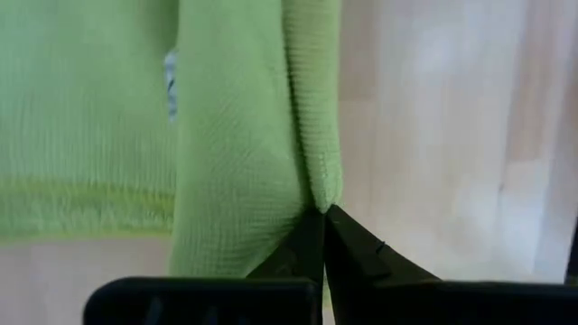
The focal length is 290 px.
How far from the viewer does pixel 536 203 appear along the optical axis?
0.669 ft

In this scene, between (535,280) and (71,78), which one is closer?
(71,78)

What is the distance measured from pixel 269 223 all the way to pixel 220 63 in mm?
55

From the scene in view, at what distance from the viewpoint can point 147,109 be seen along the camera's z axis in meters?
0.111

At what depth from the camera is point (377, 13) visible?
13.0cm

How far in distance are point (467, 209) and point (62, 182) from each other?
0.678 feet

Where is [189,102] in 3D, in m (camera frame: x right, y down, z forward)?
(-0.034, -0.021, 0.097)

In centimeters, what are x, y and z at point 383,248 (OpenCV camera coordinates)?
(2.2, 2.0, 7.0)

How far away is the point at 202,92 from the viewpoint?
0.313 feet

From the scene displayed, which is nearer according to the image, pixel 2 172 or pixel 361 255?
pixel 361 255

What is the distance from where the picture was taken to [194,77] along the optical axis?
3.76 inches

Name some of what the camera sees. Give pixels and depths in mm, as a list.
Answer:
- lime towel (318, 191): 99 mm

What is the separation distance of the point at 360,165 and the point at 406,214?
0.044 metres

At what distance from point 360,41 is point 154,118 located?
0.093 meters

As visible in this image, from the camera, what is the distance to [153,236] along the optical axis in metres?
0.119

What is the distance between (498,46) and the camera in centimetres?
16.0

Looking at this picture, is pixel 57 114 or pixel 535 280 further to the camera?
pixel 535 280

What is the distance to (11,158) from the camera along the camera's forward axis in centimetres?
10.0
